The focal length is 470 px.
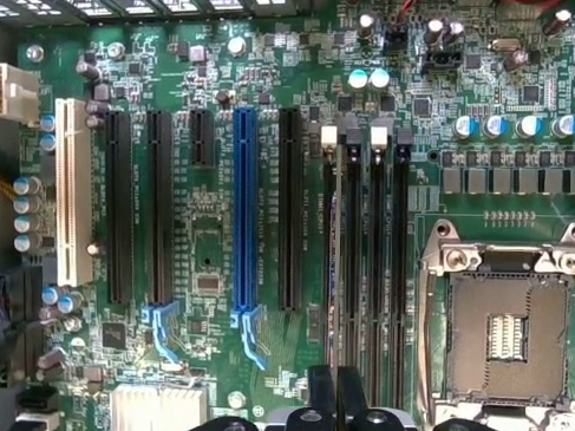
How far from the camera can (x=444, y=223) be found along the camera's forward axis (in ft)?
0.672

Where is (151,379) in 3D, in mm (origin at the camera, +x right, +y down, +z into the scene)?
(-66, 80, 230)

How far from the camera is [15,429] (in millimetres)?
224

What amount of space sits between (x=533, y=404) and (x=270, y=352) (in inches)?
4.68

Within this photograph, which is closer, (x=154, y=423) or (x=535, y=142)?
(x=535, y=142)

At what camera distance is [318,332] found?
216mm

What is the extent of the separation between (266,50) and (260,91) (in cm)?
1.9

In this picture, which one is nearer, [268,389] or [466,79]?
[466,79]

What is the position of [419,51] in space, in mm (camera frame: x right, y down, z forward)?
(59, -73, 202)

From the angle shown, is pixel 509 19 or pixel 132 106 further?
pixel 132 106

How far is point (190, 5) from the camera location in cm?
20.2

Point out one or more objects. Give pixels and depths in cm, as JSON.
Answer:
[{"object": "square metal-framed CPU socket", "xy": [508, 335], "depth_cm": 20.4}, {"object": "ram stick", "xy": [330, 246], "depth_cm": 21.1}]

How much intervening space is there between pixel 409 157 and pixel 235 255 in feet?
0.288

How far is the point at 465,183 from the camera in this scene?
0.201m

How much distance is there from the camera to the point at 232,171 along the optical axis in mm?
218

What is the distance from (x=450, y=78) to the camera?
0.660ft

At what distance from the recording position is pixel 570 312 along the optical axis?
20.0 centimetres

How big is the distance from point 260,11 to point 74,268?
0.144m
